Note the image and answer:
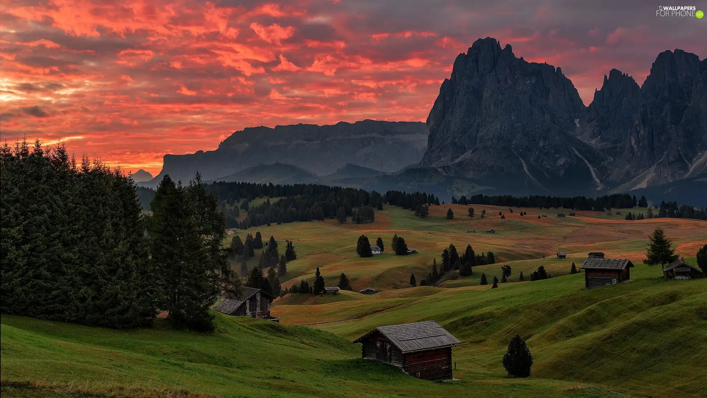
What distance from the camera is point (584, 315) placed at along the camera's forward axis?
61.0 meters

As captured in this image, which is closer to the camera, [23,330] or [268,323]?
[23,330]

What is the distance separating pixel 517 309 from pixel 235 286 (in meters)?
36.9

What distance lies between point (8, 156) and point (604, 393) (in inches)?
1982

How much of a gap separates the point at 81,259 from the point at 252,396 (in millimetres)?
22669

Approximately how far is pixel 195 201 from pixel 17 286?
20.9 m

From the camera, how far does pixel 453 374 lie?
166 feet

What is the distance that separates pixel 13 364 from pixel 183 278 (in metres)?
27.5

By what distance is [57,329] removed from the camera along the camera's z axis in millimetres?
39875

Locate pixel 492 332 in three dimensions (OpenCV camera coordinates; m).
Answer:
(17.43, 16.69, 68.19)

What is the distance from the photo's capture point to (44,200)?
4372 cm

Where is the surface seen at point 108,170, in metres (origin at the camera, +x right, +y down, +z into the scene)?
(-23.27, -2.74, 51.56)

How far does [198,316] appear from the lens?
5200cm

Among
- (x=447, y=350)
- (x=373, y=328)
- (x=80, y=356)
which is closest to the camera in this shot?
(x=80, y=356)

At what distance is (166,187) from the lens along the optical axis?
187ft

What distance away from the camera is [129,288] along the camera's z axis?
46.5m

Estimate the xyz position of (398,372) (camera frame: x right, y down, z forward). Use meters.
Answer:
(4.00, 15.26, 47.81)

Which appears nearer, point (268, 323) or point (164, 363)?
point (164, 363)

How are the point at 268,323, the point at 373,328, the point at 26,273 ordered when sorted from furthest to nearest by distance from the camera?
the point at 373,328 → the point at 268,323 → the point at 26,273

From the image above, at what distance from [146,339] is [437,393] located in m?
23.2

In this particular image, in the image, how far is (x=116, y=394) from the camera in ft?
80.4

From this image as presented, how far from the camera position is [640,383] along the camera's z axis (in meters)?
44.5

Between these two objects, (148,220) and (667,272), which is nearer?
(148,220)
